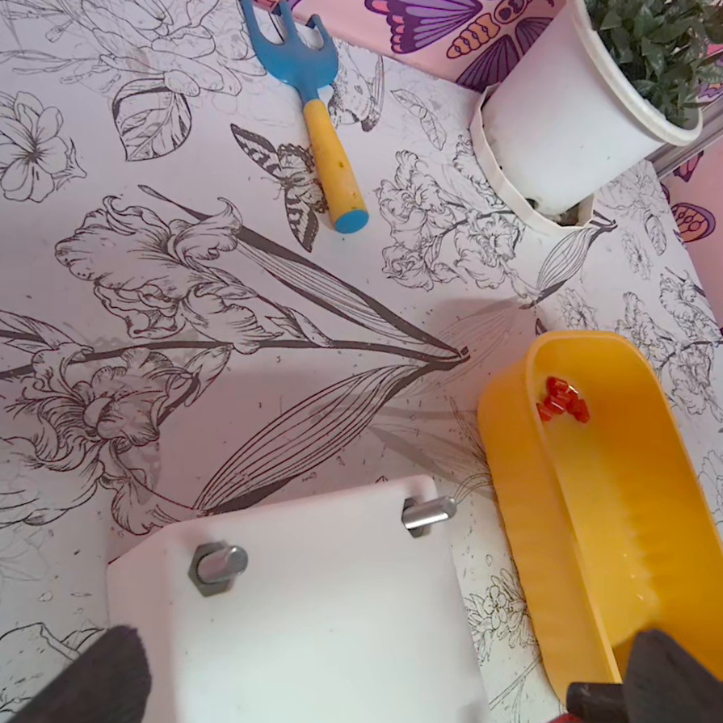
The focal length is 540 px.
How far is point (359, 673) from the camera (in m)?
0.177
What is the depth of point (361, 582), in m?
0.189
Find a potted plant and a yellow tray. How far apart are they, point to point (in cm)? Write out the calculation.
Potted plant: pixel (597, 97), depth ≈ 43.6 cm
Yellow tray: pixel (607, 521), depth ≈ 44.4 cm
Gap in the image plane ≈ 32.2 cm
Depth gap = 44.4 - 43.6 = 0.8 cm
Straight-line distance = √(gap in the image plane² + depth gap²) = √(32.2² + 0.8²) = 32.2 cm
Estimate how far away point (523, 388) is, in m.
0.349
